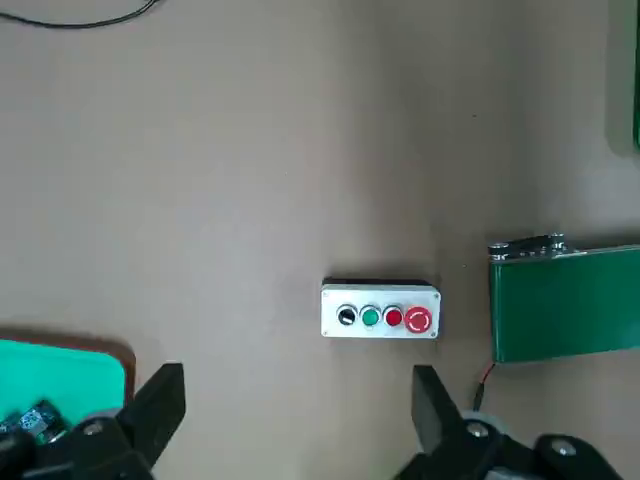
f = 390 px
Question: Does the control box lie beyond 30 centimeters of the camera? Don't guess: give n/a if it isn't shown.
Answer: Yep

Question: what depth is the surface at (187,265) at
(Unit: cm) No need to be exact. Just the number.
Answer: 61

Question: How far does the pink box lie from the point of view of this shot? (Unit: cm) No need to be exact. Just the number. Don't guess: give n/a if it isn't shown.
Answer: n/a

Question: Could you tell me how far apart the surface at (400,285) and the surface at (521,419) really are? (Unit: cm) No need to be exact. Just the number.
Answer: 34

